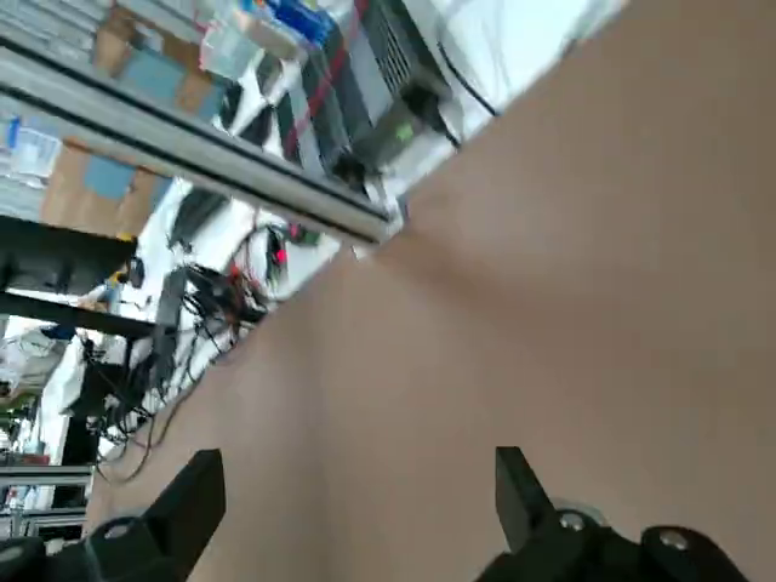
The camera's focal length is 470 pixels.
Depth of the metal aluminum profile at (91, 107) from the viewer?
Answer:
31.6 centimetres
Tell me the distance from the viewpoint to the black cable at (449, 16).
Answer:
57.3 centimetres
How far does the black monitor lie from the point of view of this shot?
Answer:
82.9 centimetres
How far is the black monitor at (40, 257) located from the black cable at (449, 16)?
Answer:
79.0 centimetres
